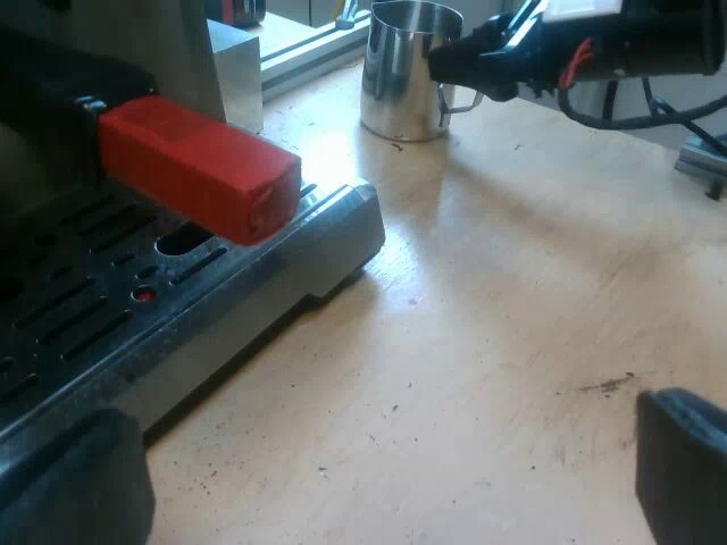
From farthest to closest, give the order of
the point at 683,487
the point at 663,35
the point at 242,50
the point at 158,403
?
the point at 242,50
the point at 663,35
the point at 158,403
the point at 683,487

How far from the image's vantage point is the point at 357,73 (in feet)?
2.219

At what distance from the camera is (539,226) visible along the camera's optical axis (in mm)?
495

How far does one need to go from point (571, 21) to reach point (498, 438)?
9.96 inches

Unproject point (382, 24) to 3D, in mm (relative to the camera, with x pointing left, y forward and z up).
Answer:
(-7, 524, 201)

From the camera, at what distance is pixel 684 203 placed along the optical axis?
53.4cm

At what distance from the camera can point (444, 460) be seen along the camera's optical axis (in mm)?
332

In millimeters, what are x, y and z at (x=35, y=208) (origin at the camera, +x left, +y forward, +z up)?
(177, 366, 43)

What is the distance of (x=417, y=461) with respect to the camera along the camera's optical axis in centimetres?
33.0

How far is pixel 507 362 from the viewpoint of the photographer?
1.264 feet

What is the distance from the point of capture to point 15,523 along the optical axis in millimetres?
81

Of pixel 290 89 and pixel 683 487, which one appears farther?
pixel 290 89

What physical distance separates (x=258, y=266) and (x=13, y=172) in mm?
132

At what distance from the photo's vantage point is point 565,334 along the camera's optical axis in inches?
16.06

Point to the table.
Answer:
[511, 341]

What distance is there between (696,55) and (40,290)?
1.156 ft

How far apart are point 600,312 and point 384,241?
0.461 feet

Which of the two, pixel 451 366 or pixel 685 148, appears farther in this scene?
pixel 685 148
